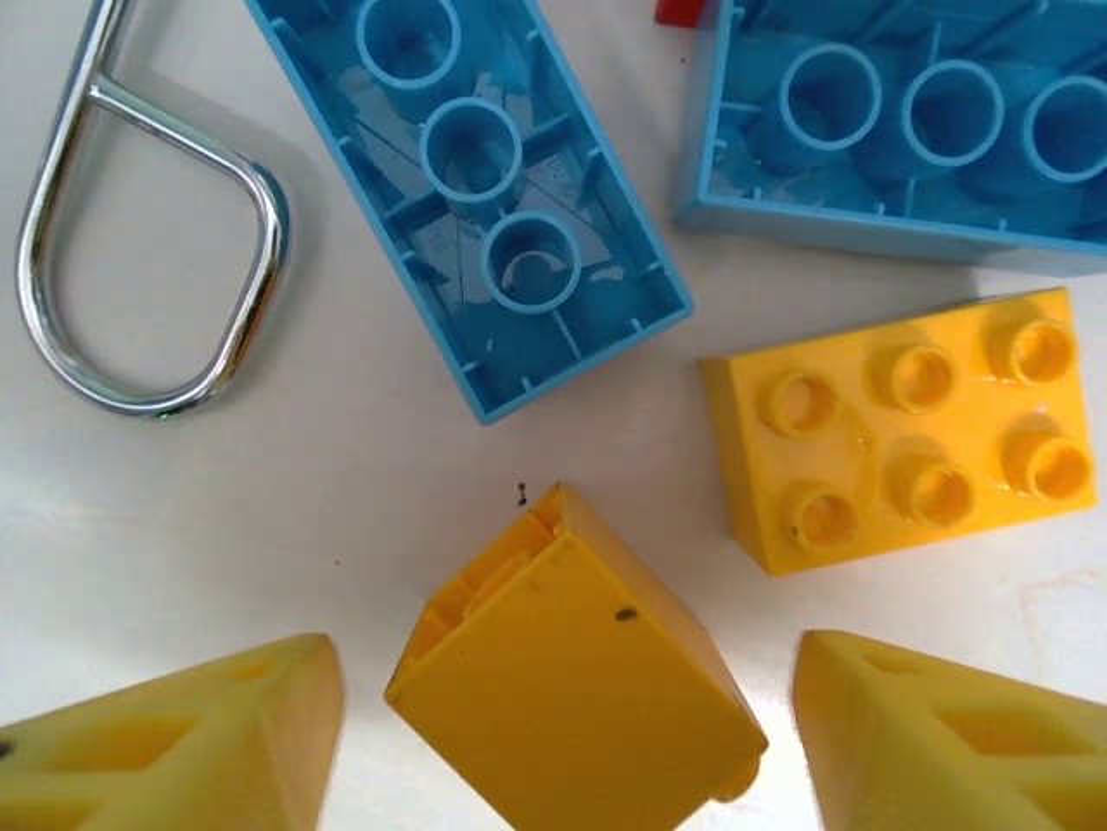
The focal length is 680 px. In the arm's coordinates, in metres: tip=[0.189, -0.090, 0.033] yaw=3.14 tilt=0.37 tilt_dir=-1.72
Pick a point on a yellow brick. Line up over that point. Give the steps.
Yellow brick: at (931, 428)
Where the gripper would land: (565, 667)
Error right in the image ≈ 0.052 m
Error up in the image ≈ 0.032 m
Image right, in the arm's axes = (cos(yaw), sin(yaw)) = (cos(3.14), sin(3.14)) = (-1.000, 0.002)
Image up, in the arm's axes = (-sin(yaw), cos(yaw)) = (-0.002, -1.000)
Move = error right · image right + error up · image up = 0.052 · (-1.000, 0.002) + 0.032 · (-0.002, -1.000) = (-0.052, -0.032) m
New position = tip + move = (0.189, -0.090) + (-0.052, -0.032) = (0.137, -0.122) m
Distance to move = √((-0.052)² + (-0.032)²) = 0.061 m
Lined up already (within 0.02 m)? 0.061 ≥ 0.02, so no
